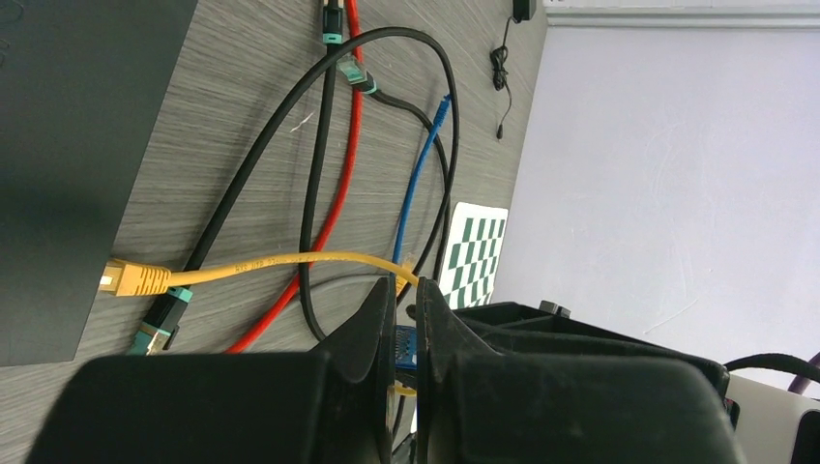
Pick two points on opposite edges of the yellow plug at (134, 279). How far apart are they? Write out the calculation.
Real size ~ 1.3 cm
Endpoints: (132, 294), (137, 264)
Size in pixels = sqrt((137 - 132)**2 + (294 - 264)**2) = 30 px
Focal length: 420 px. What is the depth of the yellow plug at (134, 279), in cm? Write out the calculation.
Depth = focal length * real size / size in pixels = 420 * 1.3 / 30 = 18.2 cm
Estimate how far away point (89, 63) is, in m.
0.13
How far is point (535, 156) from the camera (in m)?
0.88
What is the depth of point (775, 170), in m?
0.72
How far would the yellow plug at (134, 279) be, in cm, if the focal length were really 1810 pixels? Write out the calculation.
Depth = focal length * real size / size in pixels = 1810 * 1.3 / 30 = 78.4 cm
